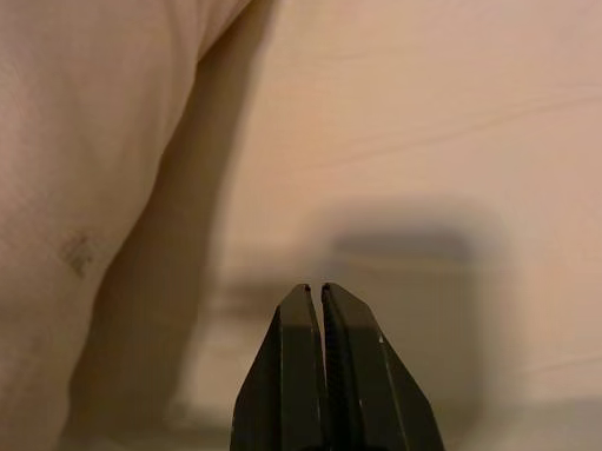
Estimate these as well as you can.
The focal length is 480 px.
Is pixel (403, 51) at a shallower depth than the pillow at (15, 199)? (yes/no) no
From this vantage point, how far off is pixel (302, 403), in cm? 7.1 cm
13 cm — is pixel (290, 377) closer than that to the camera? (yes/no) yes
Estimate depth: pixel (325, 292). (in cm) 10.4 cm
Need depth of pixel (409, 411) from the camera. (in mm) 74 mm
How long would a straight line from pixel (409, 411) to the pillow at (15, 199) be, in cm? 7.5 cm
